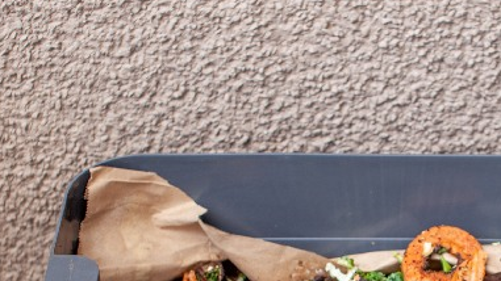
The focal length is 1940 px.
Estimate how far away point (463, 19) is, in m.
1.706
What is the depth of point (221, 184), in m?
1.635
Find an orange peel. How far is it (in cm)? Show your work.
Location: (441, 279)
Endpoints: (405, 277), (485, 252)
Apparent size = √((485 − 405)² + (277 − 252)²) = 84 px
Physical size ≈ 7.1 cm
Depth = focal length × physical size ÷ apparent size = 1940 × 7.1 ÷ 84 = 164.0 cm
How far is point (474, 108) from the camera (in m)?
1.750
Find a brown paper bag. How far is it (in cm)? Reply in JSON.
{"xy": [178, 240], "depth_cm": 162.8}
